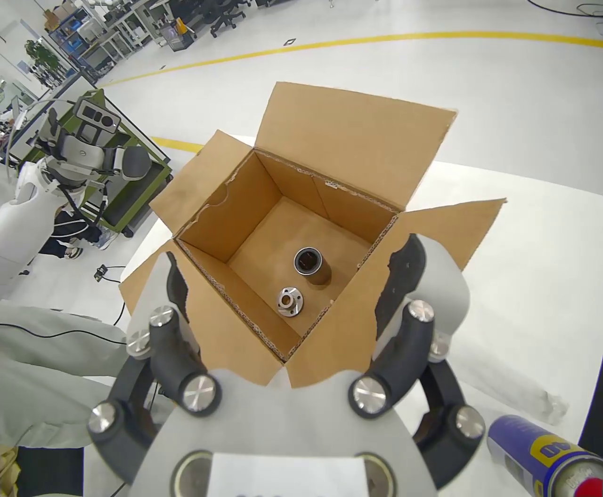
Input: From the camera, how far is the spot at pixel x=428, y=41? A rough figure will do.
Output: 1.6 m
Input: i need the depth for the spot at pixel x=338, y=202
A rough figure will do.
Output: 0.4 m
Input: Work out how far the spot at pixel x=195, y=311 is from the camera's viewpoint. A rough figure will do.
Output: 0.3 m
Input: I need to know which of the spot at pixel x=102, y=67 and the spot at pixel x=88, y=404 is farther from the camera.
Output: The spot at pixel x=102, y=67
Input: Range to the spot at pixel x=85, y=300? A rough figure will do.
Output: 1.6 m
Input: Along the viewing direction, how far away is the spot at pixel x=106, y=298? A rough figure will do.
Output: 1.6 m
